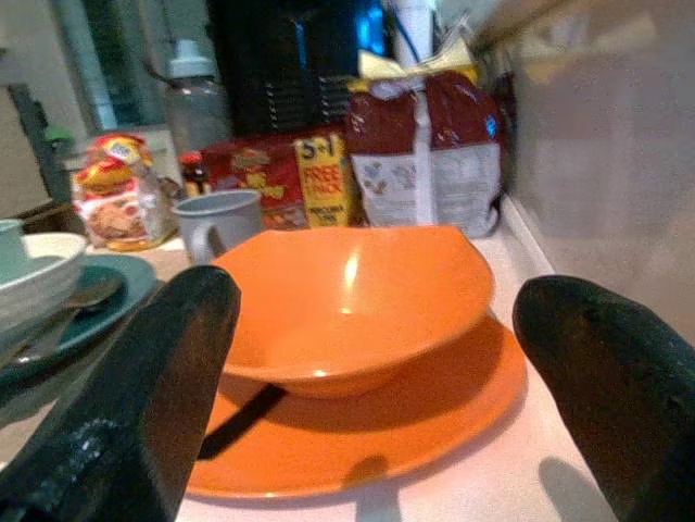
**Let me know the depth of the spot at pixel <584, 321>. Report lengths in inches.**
Roughly 3.0in.

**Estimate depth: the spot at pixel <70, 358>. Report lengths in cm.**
Roughly 29.9cm.

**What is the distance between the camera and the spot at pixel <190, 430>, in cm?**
Roughly 7.5cm.

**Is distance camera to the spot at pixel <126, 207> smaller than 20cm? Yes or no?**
No.

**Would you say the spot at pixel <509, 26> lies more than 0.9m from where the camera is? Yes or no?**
No.

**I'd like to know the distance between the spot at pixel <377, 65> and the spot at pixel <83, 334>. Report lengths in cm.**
Roughly 45.6cm.

